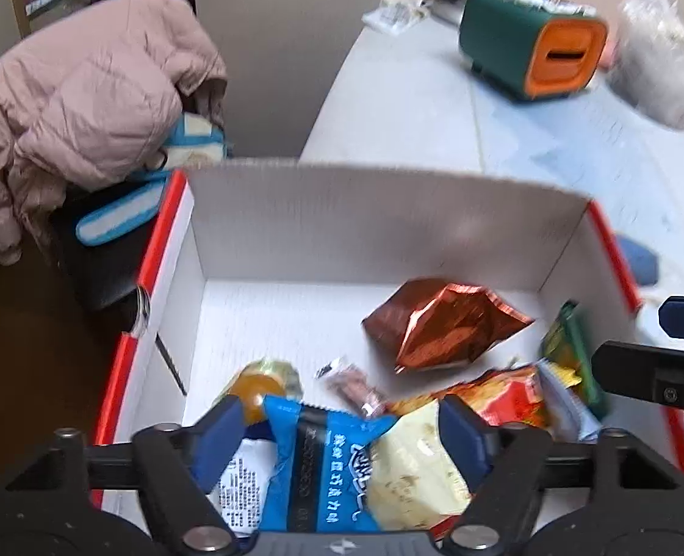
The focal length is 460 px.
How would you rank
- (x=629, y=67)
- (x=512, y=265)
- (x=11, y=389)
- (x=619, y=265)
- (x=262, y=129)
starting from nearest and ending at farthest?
(x=619, y=265) → (x=512, y=265) → (x=629, y=67) → (x=11, y=389) → (x=262, y=129)

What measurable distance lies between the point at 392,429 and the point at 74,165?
2.391 ft

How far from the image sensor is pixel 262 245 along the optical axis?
1.038 ft

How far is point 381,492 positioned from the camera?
0.202 metres

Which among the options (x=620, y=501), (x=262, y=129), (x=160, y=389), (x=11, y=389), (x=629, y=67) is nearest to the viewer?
(x=620, y=501)

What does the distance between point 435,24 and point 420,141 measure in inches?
17.21

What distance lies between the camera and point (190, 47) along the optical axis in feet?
2.747

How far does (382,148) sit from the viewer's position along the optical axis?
0.468 meters

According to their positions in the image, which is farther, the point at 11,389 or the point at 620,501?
the point at 11,389

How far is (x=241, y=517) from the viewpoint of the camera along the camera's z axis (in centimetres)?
21.8

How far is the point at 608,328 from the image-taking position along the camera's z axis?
249 millimetres

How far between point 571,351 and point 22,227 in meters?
1.024

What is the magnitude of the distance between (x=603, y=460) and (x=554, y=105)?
64.9cm

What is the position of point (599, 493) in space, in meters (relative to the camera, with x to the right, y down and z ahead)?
(0.044, 0.037, 0.063)

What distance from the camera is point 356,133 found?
1.582 feet

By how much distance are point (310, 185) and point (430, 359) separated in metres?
0.128

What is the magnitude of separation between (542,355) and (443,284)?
10.5 cm

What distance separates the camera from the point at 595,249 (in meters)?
0.270

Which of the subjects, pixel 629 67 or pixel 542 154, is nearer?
pixel 542 154

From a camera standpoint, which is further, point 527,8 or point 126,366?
point 527,8

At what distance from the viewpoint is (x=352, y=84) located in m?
0.558

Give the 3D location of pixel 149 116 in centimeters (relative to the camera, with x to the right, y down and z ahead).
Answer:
(-33.0, -28.0, 70.1)

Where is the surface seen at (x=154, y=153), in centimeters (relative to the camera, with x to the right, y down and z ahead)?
(-34.9, -23.4, 78.1)
